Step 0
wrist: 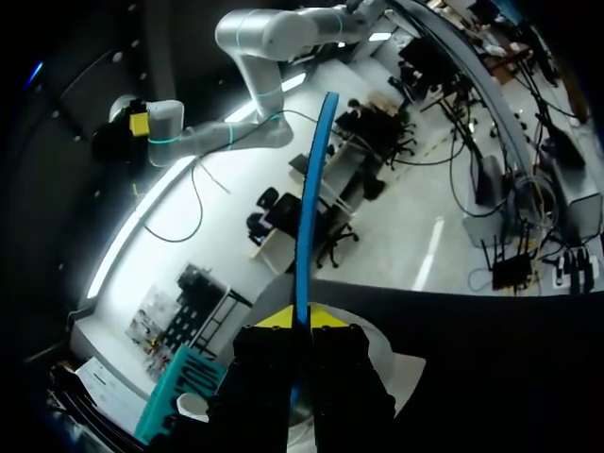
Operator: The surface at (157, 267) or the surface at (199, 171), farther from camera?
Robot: the surface at (199, 171)
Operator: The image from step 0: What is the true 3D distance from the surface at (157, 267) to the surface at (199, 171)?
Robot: 1.73 m
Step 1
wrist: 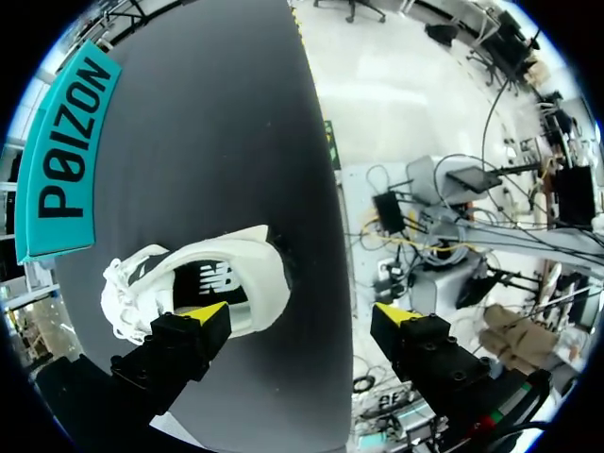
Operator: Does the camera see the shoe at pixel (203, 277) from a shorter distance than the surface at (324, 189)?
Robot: yes
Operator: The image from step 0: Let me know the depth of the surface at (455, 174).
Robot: 1.34 m
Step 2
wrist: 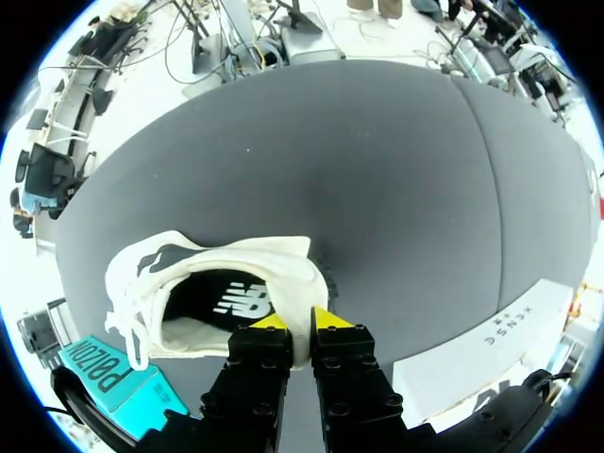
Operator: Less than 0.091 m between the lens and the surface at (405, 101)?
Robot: no
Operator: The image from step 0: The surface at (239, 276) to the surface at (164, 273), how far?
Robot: 1.23 m
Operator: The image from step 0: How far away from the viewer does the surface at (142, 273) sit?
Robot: 2.39 m
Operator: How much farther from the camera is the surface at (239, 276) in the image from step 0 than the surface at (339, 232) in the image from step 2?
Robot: 2.68 m
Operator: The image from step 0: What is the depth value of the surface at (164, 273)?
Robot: 2.51 m
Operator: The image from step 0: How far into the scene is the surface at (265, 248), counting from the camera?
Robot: 3.03 m
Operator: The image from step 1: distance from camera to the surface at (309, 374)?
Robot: 0.23 m
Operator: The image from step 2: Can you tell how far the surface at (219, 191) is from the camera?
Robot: 0.20 m
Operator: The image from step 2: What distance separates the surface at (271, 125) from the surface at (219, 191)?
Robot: 0.09 m
